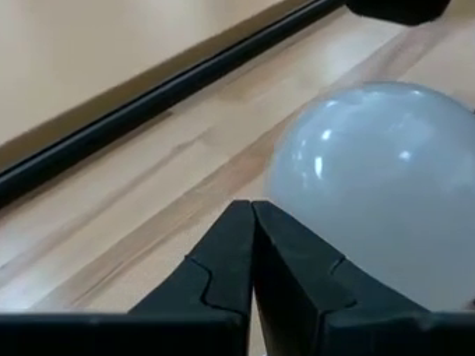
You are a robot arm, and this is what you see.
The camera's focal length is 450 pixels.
Question: How far does the bulb seen at (394, 179) sit to either side of the jaws? Give it in inches.
Answer: 1.3 right

Question: camera to the bulb seen at (394, 179) distance pls
Give it in inches. Digits only.
Answer: 4.1

